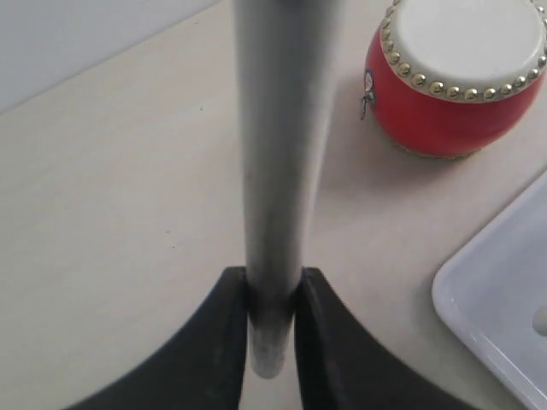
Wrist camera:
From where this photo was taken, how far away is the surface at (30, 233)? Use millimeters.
approximately 405 mm
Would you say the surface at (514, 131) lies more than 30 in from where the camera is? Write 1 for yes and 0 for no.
0
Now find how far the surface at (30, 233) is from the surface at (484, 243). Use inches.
approximately 16.1 in
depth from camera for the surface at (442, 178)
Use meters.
approximately 0.378 m
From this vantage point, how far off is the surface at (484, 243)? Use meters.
approximately 0.347 m
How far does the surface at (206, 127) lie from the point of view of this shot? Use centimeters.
approximately 43.1 cm
